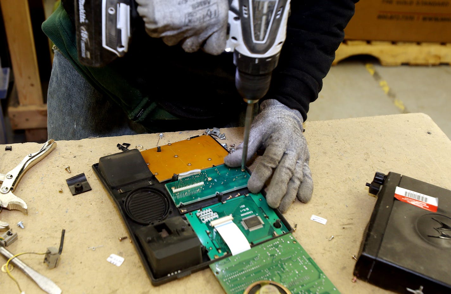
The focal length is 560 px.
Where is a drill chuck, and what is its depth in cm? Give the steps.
Location: (253, 75)
Edges: (247, 102), (258, 58)
Apparent size = √((258 − 247)² + (102 − 58)²) = 45 px
Actual size ≈ 5.5 cm
Depth = focal length × actual size / apparent size = 560 × 5.5 / 45 = 68.4 cm
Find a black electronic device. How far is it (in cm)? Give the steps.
Location: (171, 220)
Edges: (96, 174), (291, 231)
Apparent size = √((291 − 96)² + (231 − 174)²) = 203 px
Actual size ≈ 25.6 cm
Depth = focal length × actual size / apparent size = 560 × 25.6 / 203 = 70.6 cm
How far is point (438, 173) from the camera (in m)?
0.827
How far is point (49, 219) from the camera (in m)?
0.711
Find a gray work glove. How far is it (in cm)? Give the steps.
Location: (278, 156)
Edges: (269, 99), (286, 210)
Apparent size = √((286 − 269)² + (210 − 99)²) = 112 px
Actual size ≈ 15.6 cm
Depth = focal length × actual size / apparent size = 560 × 15.6 / 112 = 78.0 cm
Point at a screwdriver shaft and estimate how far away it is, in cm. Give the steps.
Location: (246, 134)
Edges: (243, 171), (250, 103)
Apparent size = √((250 − 243)² + (171 − 103)²) = 68 px
Actual size ≈ 8.9 cm
Depth = focal length × actual size / apparent size = 560 × 8.9 / 68 = 73.3 cm
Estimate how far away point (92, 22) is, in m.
0.667
